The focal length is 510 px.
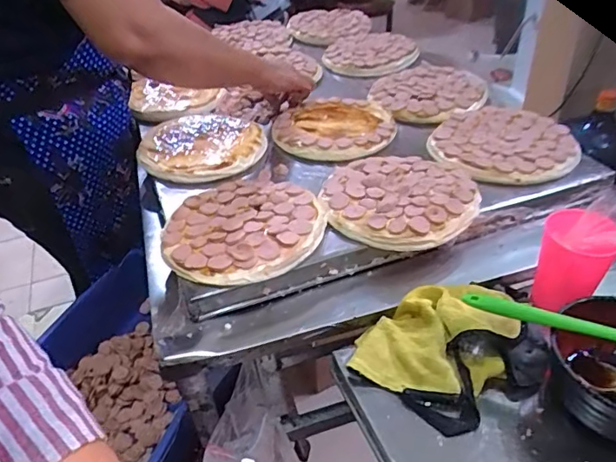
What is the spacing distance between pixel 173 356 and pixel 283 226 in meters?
0.190

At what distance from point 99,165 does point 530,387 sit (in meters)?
0.674

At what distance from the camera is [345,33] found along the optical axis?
121.3 cm

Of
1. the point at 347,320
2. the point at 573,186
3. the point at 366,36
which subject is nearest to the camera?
the point at 347,320

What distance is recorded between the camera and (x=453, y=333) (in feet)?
1.691

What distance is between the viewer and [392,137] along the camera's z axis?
811mm

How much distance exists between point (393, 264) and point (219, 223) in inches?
8.66

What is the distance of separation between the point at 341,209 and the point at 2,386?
1.378 feet

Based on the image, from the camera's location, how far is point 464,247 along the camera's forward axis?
2.160 ft

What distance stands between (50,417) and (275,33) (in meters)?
1.017

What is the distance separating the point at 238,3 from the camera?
180.1cm

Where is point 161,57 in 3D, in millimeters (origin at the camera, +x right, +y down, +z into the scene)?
(-176, -207, 610)

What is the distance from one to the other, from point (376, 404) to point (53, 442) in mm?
321

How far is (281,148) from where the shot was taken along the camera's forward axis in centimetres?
80.8

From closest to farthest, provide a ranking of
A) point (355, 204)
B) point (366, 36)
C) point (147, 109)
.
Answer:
1. point (355, 204)
2. point (147, 109)
3. point (366, 36)

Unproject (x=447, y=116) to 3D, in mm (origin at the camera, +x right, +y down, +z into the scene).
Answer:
(230, -188, 839)

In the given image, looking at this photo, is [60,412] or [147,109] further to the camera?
[147,109]

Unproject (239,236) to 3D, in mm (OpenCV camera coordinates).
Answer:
(-80, 7, 595)

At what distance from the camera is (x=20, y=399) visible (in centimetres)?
28.2

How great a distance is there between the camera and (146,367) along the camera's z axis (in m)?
0.871

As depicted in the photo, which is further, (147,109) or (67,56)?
(147,109)

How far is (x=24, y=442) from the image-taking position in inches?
10.55

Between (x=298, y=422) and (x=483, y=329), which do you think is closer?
(x=483, y=329)
